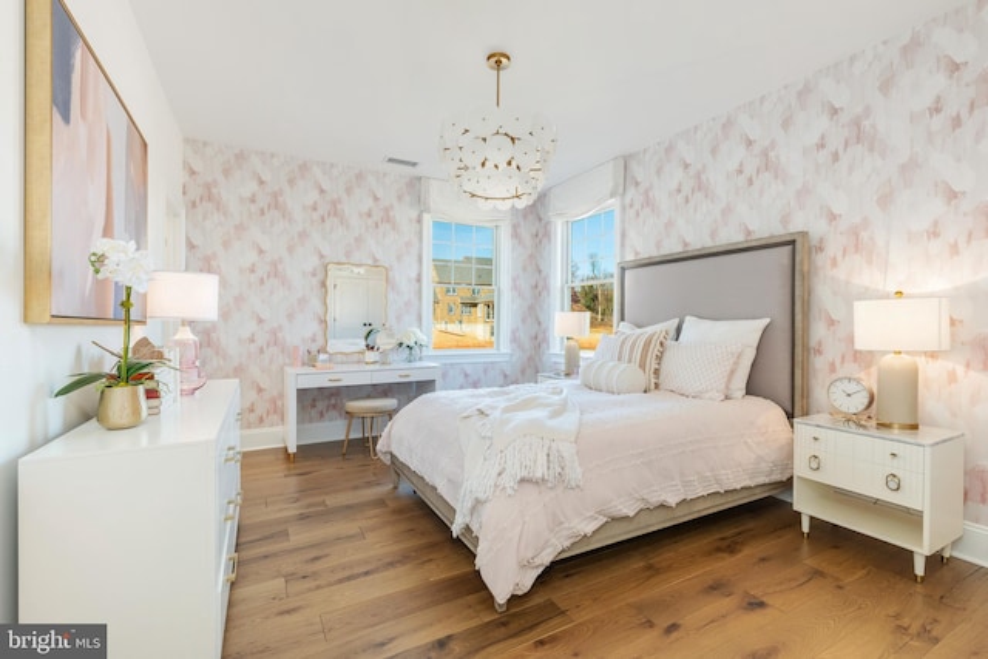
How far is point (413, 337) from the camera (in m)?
4.555
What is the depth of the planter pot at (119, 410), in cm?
143.0
